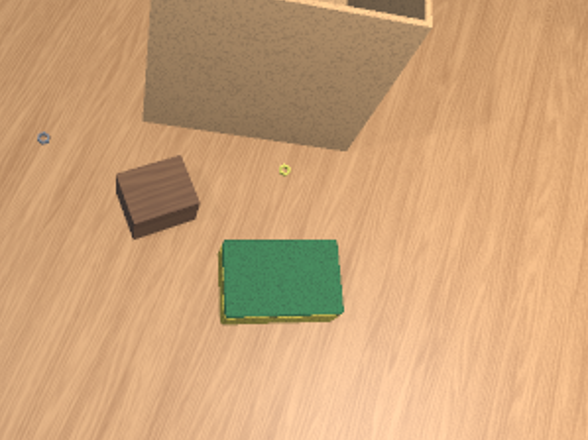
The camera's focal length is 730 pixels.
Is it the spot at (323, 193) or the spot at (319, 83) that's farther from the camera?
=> the spot at (323, 193)
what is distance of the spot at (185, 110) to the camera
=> 655 mm
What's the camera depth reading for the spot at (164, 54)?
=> 567 mm
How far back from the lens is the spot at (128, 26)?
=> 709 mm
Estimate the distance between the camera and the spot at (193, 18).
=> 520 mm
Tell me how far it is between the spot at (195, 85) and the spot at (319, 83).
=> 106 mm
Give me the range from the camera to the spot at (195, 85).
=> 611 mm
